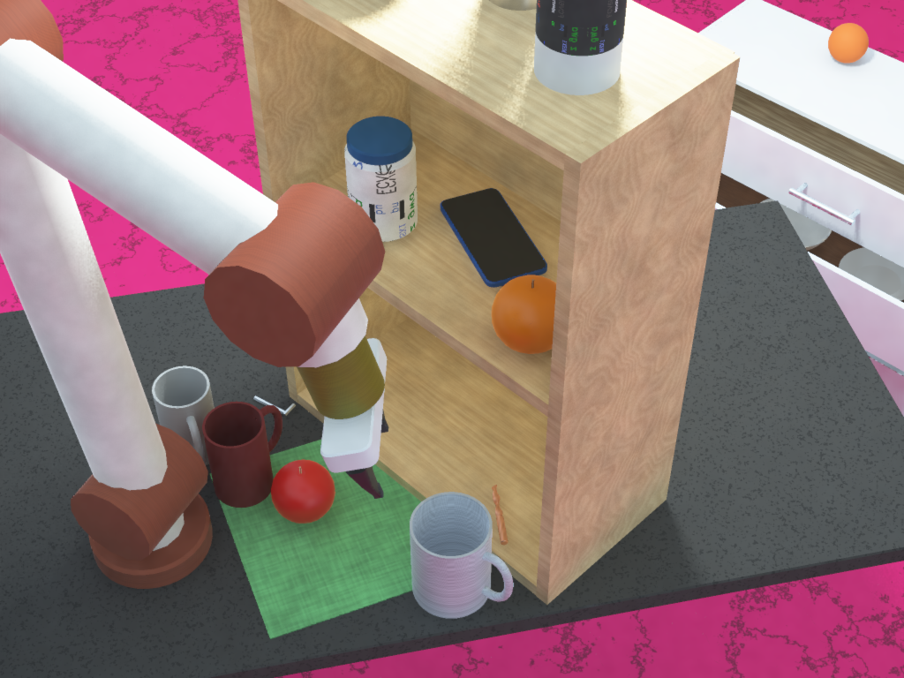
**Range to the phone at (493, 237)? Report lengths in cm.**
153 cm

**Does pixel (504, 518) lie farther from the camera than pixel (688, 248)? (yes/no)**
Yes

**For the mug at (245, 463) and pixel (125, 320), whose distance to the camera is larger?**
Pixel (125, 320)

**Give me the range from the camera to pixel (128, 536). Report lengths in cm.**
155 cm

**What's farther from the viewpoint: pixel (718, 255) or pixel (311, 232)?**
Pixel (718, 255)

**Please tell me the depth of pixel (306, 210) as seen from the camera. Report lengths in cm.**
114 cm

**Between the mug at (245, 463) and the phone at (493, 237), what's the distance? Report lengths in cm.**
40 cm

